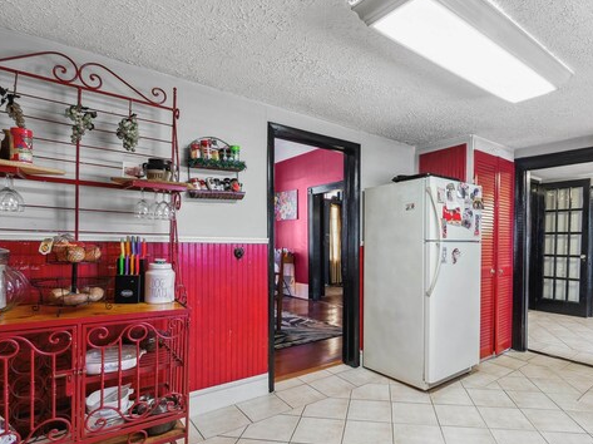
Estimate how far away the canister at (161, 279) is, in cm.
191.1
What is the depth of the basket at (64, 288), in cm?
178.8
